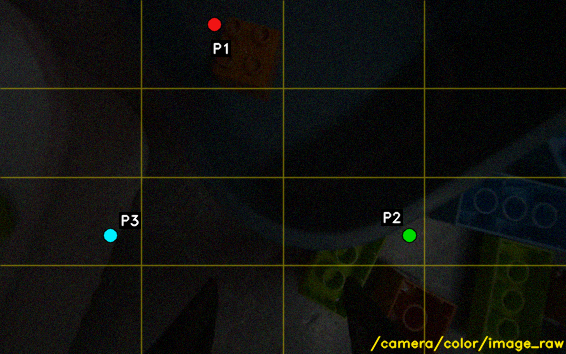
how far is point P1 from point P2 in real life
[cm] 18.2
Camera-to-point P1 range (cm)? 13.1
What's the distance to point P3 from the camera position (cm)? 11.6
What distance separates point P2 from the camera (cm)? 13.0
